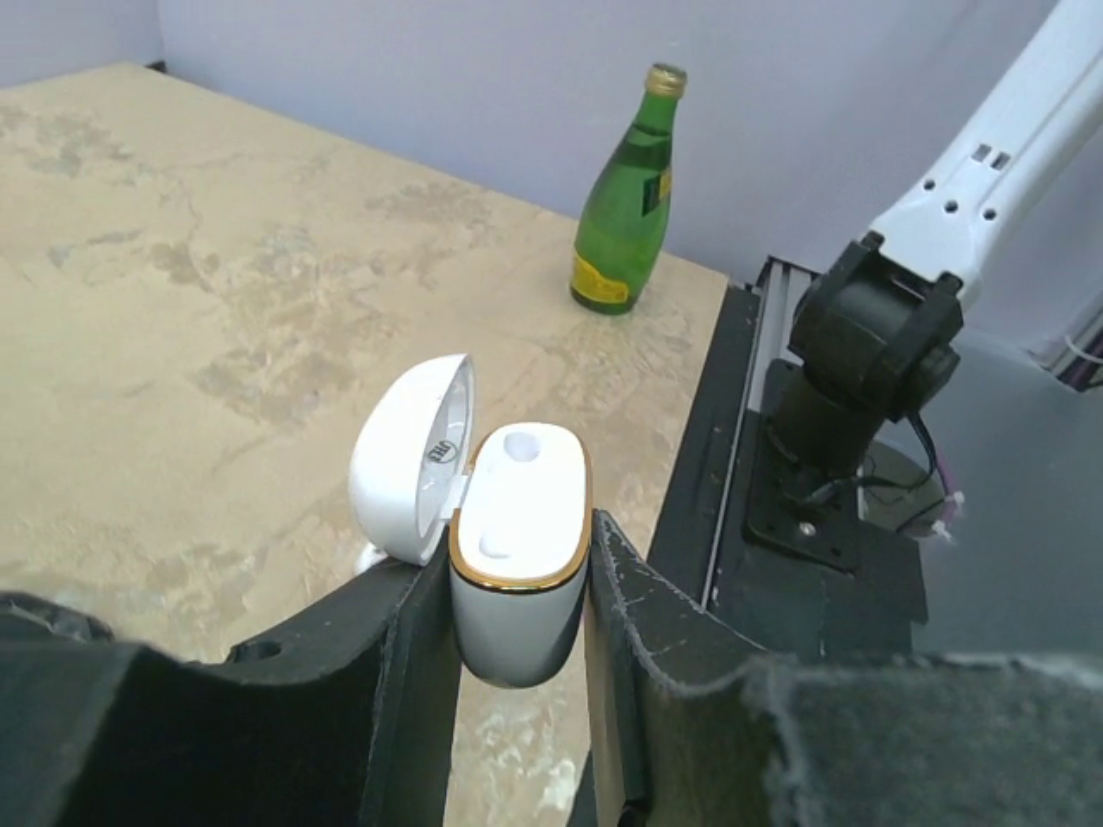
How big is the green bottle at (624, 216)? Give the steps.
Actual size ≈ 18.4 cm
Endpoints: (598, 310), (668, 66)
Size in the image = √((668 - 598)² + (310 - 66)²) = 254 px
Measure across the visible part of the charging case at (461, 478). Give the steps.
Actual size ≈ 4.9 cm
Endpoints: (388, 389), (578, 619)
Size in the image = √((578 - 388)² + (619 - 389)²) = 298 px
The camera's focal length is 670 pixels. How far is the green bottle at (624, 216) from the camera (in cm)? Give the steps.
Depth = focal length × actual size / size in the image = 670 × 18.4 / 254 = 48.5 cm
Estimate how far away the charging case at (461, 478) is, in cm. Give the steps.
Depth = focal length × actual size / size in the image = 670 × 4.9 / 298 = 11.0 cm
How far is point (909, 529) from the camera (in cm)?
43.6
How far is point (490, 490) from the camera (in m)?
0.120
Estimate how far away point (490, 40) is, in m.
0.651
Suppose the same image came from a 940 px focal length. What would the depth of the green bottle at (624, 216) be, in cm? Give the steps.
Depth = focal length × actual size / size in the image = 940 × 18.4 / 254 = 68.1 cm
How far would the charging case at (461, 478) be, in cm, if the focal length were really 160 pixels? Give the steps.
Depth = focal length × actual size / size in the image = 160 × 4.9 / 298 = 2.6 cm
